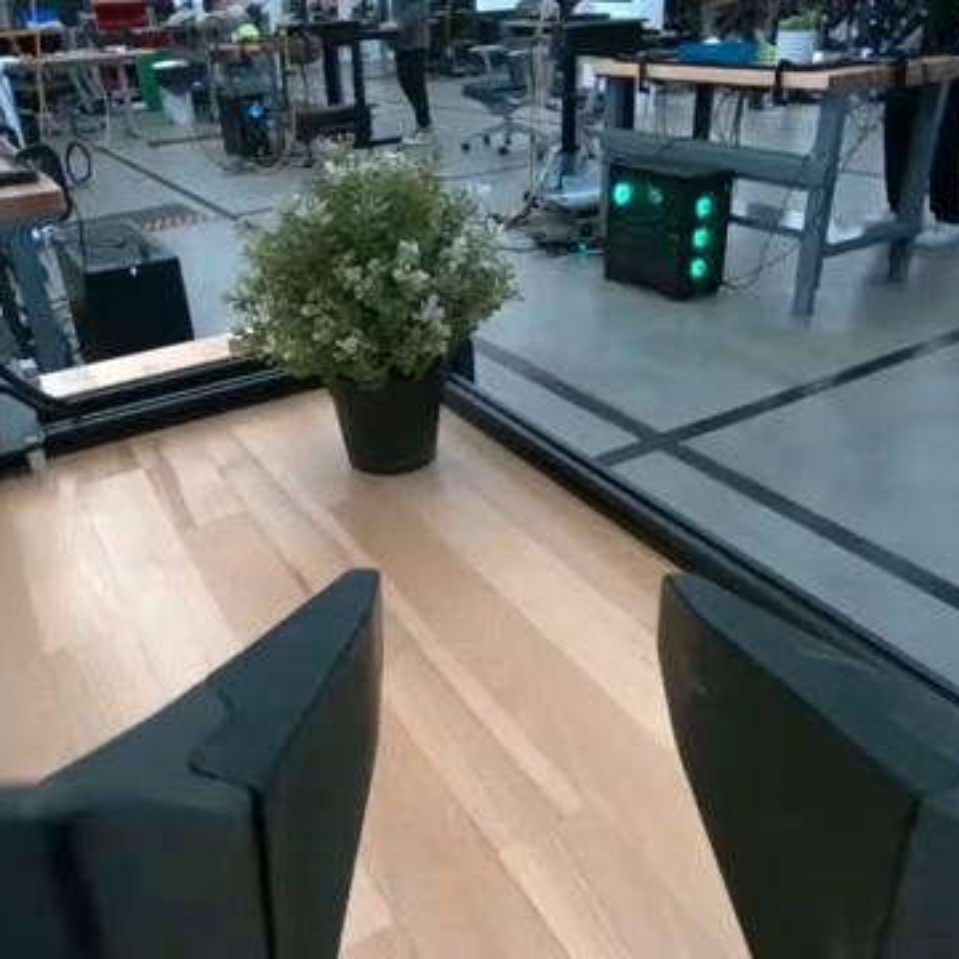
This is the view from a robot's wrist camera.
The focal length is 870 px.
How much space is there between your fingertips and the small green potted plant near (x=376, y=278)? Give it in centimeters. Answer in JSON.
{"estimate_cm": 44.0}
